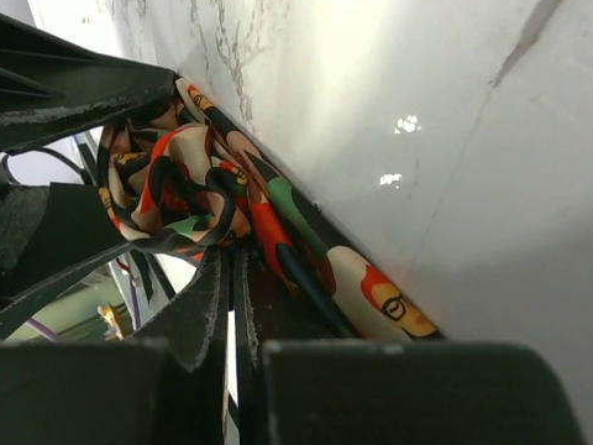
1. What's the approach distance from the fingertips to the fabric at 189,186?
About 0.3in
2. am i left of the fabric at 189,186
Yes or no?
No
